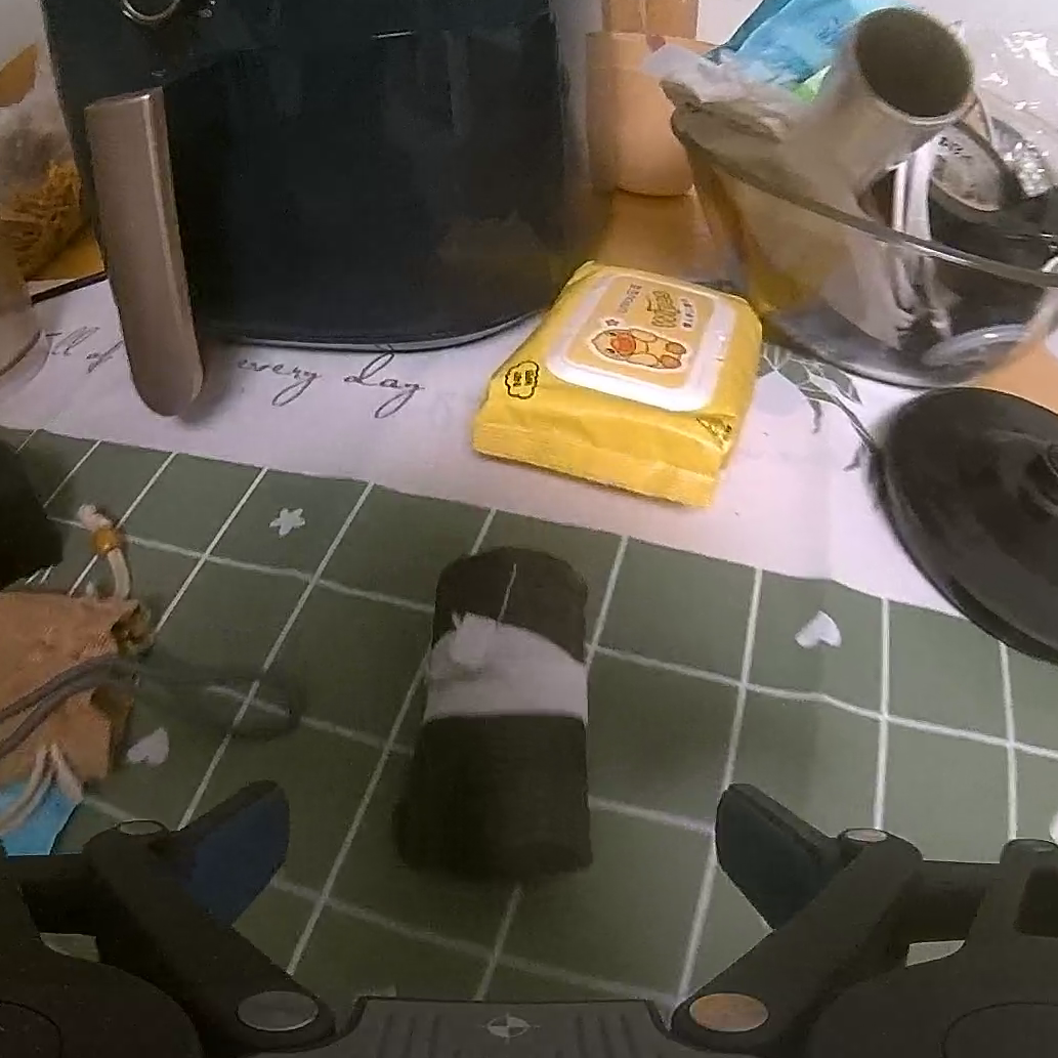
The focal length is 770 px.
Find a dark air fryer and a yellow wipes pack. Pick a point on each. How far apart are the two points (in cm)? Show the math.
Dark air fryer: at (325, 120), depth ≈ 23.8 cm
Yellow wipes pack: at (632, 384), depth ≈ 25.8 cm
Offset in the image plane ≈ 15.2 cm
Depth offset = 25.8 − 23.8 = 2.0 cm
Distance = √(offset in the image plane² + depth offset²) = √(15.2² + 2.0²) = 15.3 cm
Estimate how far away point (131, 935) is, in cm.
6.6
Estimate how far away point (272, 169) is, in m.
0.254
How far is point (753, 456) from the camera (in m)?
0.287
